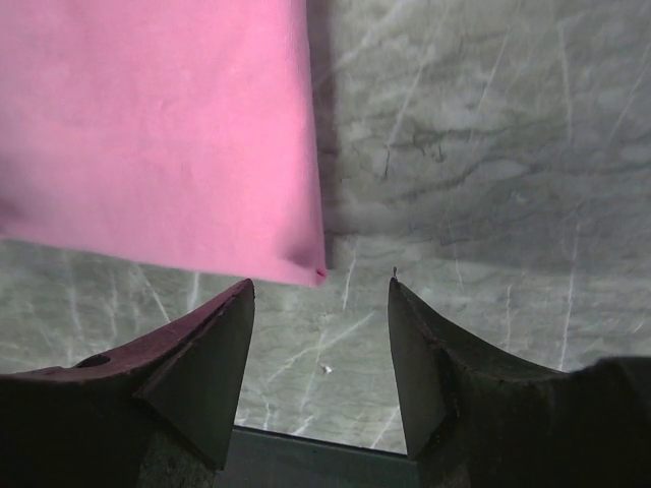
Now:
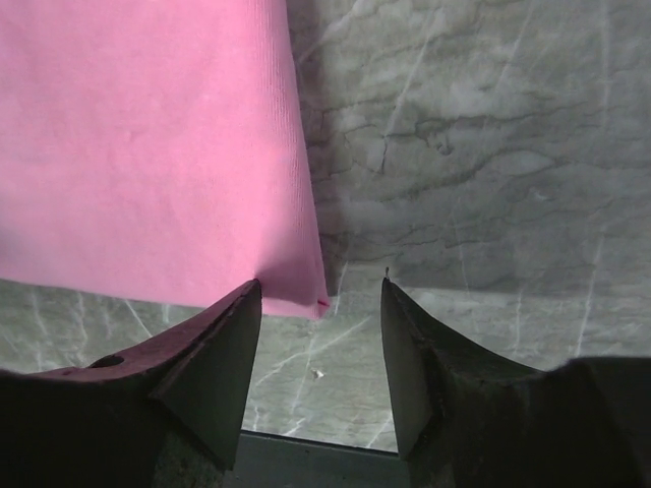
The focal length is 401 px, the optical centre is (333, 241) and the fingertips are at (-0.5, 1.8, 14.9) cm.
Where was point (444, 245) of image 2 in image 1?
[439, 243]
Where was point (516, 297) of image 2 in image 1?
[505, 292]
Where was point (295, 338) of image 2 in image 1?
[306, 332]
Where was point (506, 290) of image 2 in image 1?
[495, 286]
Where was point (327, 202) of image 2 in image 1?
[337, 203]
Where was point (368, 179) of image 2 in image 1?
[374, 183]
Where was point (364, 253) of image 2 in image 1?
[369, 251]
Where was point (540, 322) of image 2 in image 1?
[528, 317]
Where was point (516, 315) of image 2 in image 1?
[506, 310]
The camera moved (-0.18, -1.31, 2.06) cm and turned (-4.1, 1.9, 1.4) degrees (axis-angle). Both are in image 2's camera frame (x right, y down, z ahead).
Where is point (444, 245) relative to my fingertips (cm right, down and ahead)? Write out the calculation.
Match in image 1: (439, 243)
Lens distortion: small
Corrected for the turn = (439, 243) rotated by (4.1, -1.9, -1.4) degrees = (425, 212)
Shift in y = 212 - 245 = -33 px
Pixels from centre = 212 - 241 = -29 px
Depth = (focal length * move down - pixels from centre * move ahead) / shift = (401 * (-1.31) - (-29) * 2.06) / (-33) = (-525.31 - (-59.74)) / (-33) = -465.57 / (-33) = 14.1 cm
Right of the camera = (x - centre x) * depth / focal length = (444 - 333) * 14.1 / 401 = 3.9 cm
Down from the camera = (y - centre y) * depth / focal length = (245 - 241) * 14.1 / 401 = 0.1 cm
From the fingertips = (right, down, depth) - fingertips = (3.9, 0.1, 14.1) - (-0.5, 1.8, 14.9) = (4.4, -1.7, -0.8) cm
If I closed now, would that point be between the fingertips? maybe
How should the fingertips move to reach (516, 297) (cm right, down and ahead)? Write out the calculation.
Match in image 1: (505, 292)
Lens distortion: small
Corrected for the turn = (505, 292) rotated by (4.1, -1.9, -1.4) degrees = (489, 259)
Shift in y = 259 - 297 = -38 px
Pixels from centre = 259 - 241 = 18 px
Depth = (focal length * move down - pixels from centre * move ahead) / shift = (401 * (-1.31) - 18 * 2.06) / (-38) = (-525.31 - 37.08) / (-38) = -562.39 / (-38) = 14.8 cm
Right of the camera = (x - centre x) * depth / focal length = (516 - 333) * 14.8 / 401 = 6.8 cm
Down from the camera = (y - centre y) * depth / focal length = (297 - 241) * 14.8 / 401 = 2.1 cm
From the fingertips = (right, down, depth) - fingertips = (6.8, 2.1, 14.8) - (-0.5, 1.8, 14.9) = (7.3, 0.3, -0.1) cm
If I closed now, would that point be between the fingertips? no
